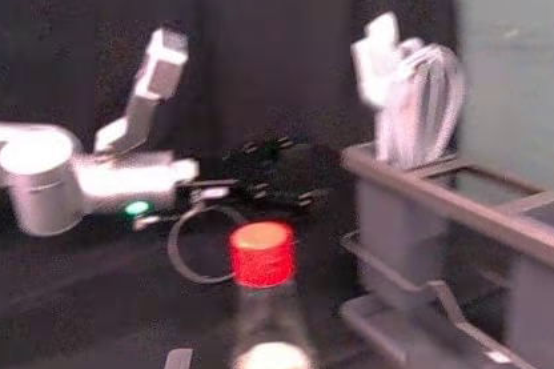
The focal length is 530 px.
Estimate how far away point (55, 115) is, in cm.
84.8
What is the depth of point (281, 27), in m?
0.949
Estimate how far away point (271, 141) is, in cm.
56.4
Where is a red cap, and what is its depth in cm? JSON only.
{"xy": [260, 245], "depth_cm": 25.6}
